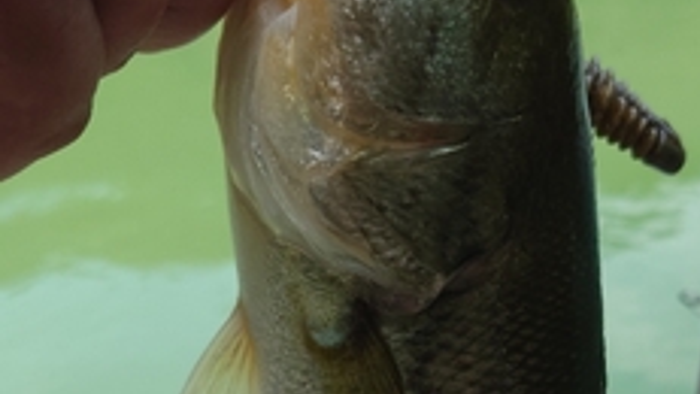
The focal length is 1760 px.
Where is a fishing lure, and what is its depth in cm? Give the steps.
Location: (631, 122)
Edges: (586, 77), (677, 171)
Size in pixels = √((677 - 586)² + (171 - 77)²) = 131 px
Real size ≈ 2.8 cm
Distance from the camera = focal length × real size / size in pixels = 1760 × 2.8 / 131 = 37.6 cm
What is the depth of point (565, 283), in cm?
36.3
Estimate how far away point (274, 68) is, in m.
0.349
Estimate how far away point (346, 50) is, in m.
0.346
